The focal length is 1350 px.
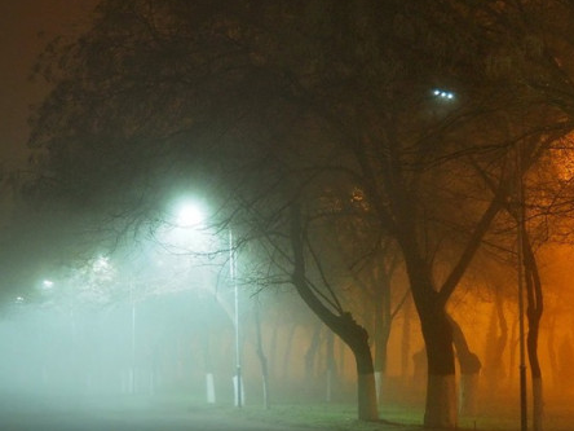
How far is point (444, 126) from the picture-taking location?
20317 millimetres

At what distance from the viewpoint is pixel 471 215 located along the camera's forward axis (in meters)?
37.6

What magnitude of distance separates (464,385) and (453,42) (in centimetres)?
2405

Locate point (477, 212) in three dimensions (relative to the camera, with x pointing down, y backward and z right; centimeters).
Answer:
(-7, -3790, 539)

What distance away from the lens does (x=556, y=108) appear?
66.2ft

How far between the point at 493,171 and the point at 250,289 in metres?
21.0

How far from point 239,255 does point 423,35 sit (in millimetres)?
26426

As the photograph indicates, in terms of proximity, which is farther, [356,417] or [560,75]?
[356,417]

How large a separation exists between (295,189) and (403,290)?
2214cm

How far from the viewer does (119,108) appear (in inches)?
1198

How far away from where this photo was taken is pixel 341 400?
58541mm

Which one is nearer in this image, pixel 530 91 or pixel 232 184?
pixel 530 91

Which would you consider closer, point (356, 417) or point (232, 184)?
point (232, 184)

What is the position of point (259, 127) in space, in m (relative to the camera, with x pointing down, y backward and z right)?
(-2.03, -31.08, -0.64)

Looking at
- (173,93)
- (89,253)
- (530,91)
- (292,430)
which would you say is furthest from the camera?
(89,253)

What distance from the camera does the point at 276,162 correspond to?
32311mm

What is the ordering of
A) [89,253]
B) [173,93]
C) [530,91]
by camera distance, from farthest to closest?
[89,253] > [173,93] > [530,91]

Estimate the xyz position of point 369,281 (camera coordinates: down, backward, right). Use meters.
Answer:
(2.30, -46.89, 2.86)

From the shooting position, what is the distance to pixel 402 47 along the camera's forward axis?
20.6 metres

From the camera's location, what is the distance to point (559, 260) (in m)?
55.5

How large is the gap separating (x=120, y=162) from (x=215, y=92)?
2.95m

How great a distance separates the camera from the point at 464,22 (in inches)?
751

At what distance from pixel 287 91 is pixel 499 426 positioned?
38.3 feet
